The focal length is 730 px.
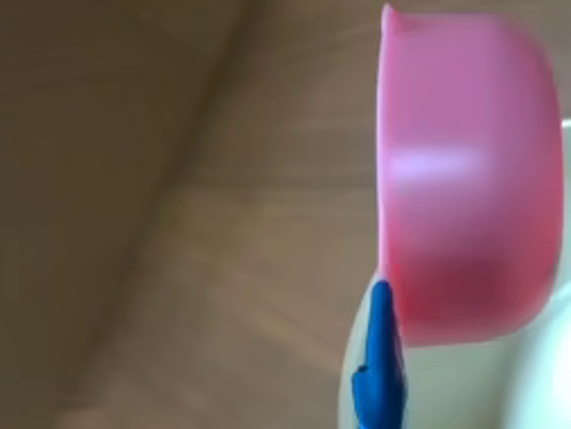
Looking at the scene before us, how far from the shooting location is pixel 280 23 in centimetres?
83.3

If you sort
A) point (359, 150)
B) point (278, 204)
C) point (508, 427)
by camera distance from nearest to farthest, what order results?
point (508, 427) < point (359, 150) < point (278, 204)

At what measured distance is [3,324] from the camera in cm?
91.6

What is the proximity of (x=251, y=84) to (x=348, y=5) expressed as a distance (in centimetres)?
17.5

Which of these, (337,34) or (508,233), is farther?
(337,34)

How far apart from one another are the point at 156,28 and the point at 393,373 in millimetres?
907

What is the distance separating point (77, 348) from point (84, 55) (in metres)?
0.355

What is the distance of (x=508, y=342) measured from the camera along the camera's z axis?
31.4cm

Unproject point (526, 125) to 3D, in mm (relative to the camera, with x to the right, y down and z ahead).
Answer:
(42, -16, 125)

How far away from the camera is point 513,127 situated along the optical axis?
124 millimetres

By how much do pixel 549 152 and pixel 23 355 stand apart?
35.32 inches

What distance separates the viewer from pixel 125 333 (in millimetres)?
859

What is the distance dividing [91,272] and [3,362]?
145 mm

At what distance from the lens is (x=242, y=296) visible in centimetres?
64.8

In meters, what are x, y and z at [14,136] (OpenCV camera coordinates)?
(-0.303, -0.087, 0.902)

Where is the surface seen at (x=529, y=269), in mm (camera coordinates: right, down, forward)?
(44, 10, 126)

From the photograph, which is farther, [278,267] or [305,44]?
[305,44]

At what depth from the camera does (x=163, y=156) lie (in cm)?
96.3

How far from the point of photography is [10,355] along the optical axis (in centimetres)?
92.2

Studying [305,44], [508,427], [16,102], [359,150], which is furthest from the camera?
[16,102]

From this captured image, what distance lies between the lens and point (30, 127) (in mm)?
907

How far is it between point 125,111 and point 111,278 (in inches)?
8.13
